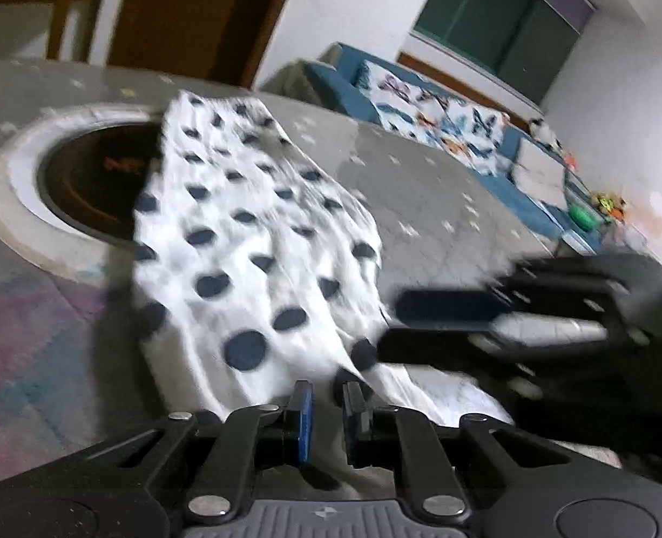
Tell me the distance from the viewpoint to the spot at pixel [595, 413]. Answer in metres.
approx. 0.098 m
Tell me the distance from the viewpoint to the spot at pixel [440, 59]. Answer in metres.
approx. 2.666 m
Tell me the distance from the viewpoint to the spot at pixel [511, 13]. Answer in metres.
approx. 2.712 m
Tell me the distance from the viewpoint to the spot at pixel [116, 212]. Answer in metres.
approx. 0.273 m
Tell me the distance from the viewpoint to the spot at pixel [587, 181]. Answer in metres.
approx. 2.946 m
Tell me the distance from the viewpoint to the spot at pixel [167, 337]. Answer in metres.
approx. 0.171 m
